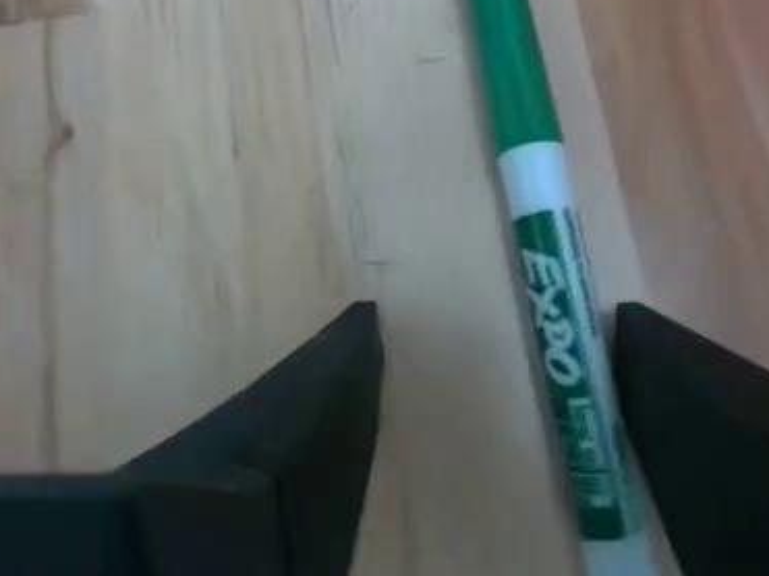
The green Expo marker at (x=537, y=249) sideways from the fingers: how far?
Right by 0.4 centimeters
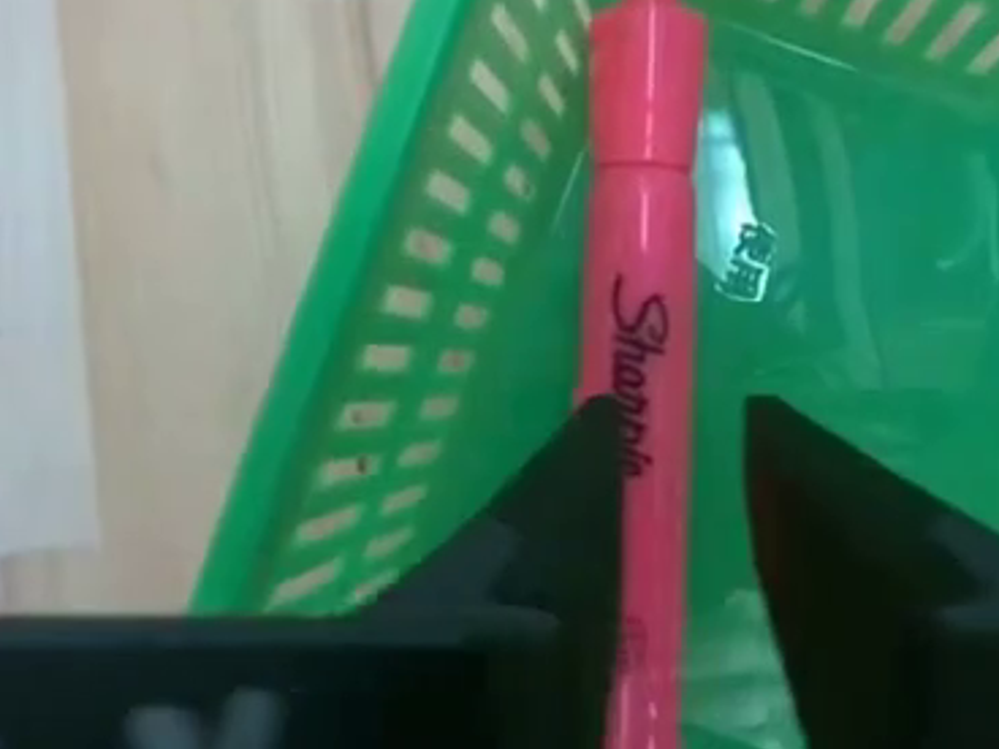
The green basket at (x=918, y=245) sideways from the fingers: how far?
Right by 4.2 centimeters
